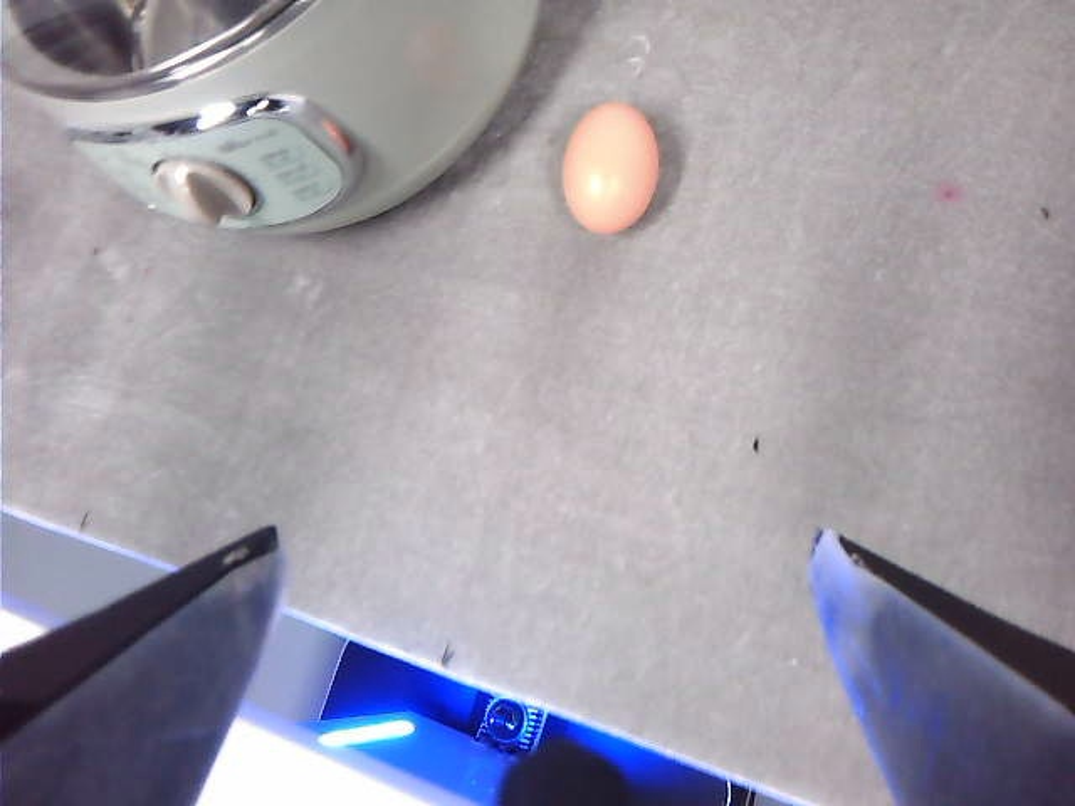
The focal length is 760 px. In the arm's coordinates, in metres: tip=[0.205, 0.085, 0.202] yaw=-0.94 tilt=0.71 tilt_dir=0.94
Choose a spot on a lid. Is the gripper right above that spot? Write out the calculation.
Lid: at (69, 49)
Going straight down, the gripper lands at: (665, 598)
Offset right in the picture ~ -0.245 m
Offset up in the picture ~ 0.233 m
Picture right, in the arm's axes = (cos(yaw), sin(yaw)) = (cos(-0.94), sin(-0.94)) = (0.590, -0.808)
Picture up, in the arm's axes = (-sin(yaw), cos(yaw)) = (0.808, 0.590)
Move = offset right * picture right + offset up * picture up = -0.245 * (0.590, -0.808) + 0.233 * (0.808, 0.590) = (0.044, 0.335) m
Goal = tip + move = (0.205, 0.085) + (0.044, 0.335) = (0.249, 0.420) m
Length of the move = sqrt(0.044**2 + 0.335**2) = 0.338 m
Lined up (within 0.02 m)? 0.338 >= 0.02, so no
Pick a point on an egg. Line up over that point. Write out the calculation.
Egg: at (610, 155)
Going straight down, the gripper lands at: (665, 598)
Offset right in the picture ~ -0.012 m
Offset up in the picture ~ 0.184 m
Picture right, in the arm's axes = (cos(yaw), sin(yaw)) = (cos(-0.94), sin(-0.94)) = (0.590, -0.808)
Picture up, in the arm's axes = (-sin(yaw), cos(yaw)) = (0.808, 0.590)
Move = offset right * picture right + offset up * picture up = -0.012 * (0.590, -0.808) + 0.184 * (0.808, 0.590) = (0.142, 0.118) m
Goal = tip + move = (0.205, 0.085) + (0.142, 0.118) = (0.347, 0.203) m
Length of the move = sqrt(0.142**2 + 0.118**2) = 0.185 m
Already lined up (within 0.02 m)? 0.185 >= 0.02, so no
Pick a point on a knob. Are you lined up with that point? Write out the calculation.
Knob: at (207, 192)
Going straight down, the gripper lands at: (665, 598)
Offset right in the picture ~ -0.171 m
Offset up in the picture ~ 0.159 m
Picture right, in the arm's axes = (cos(yaw), sin(yaw)) = (cos(-0.94), sin(-0.94)) = (0.590, -0.808)
Picture up, in the arm's axes = (-sin(yaw), cos(yaw)) = (0.808, 0.590)
Move = offset right * picture right + offset up * picture up = -0.171 * (0.590, -0.808) + 0.159 * (0.808, 0.590) = (0.028, 0.232) m
Goal = tip + move = (0.205, 0.085) + (0.028, 0.232) = (0.233, 0.317) m
Length of the move = sqrt(0.028**2 + 0.232**2) = 0.234 m
Lined up (within 0.02 m)? 0.234 >= 0.02, so no
